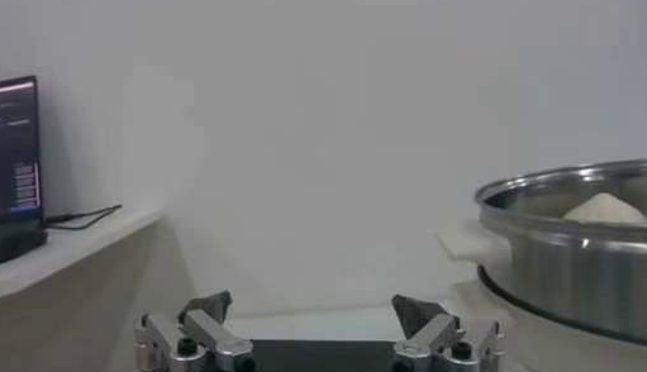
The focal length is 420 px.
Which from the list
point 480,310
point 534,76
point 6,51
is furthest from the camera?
point 6,51

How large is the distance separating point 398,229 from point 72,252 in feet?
1.557

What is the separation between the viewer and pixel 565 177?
1.464ft

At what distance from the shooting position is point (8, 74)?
719 millimetres

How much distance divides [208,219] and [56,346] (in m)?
0.403

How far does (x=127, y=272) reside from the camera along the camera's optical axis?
73.1 centimetres

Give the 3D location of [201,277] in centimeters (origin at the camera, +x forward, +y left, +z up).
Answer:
(72.1, 21.6, -16.2)

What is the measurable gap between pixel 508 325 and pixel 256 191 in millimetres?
460

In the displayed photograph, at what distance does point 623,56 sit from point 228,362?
0.723 meters

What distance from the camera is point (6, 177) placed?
2.213 ft

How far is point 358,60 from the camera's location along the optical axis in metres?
0.668

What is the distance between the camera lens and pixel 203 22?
0.681 m

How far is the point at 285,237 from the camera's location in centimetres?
70.2

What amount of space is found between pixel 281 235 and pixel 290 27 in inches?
13.40

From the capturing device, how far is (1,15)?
2.328 feet

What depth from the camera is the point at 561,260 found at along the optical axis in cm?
28.5

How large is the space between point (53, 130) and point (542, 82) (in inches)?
32.30

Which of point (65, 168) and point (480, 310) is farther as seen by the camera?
point (65, 168)

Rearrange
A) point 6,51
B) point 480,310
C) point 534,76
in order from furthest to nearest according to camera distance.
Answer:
1. point 6,51
2. point 534,76
3. point 480,310

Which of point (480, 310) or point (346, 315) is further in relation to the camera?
point (346, 315)

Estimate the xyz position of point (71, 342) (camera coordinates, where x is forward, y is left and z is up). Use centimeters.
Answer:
(75.2, 48.2, -29.8)

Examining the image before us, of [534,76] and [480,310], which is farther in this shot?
[534,76]

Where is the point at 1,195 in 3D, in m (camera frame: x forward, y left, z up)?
(0.672, 0.551, -0.016)
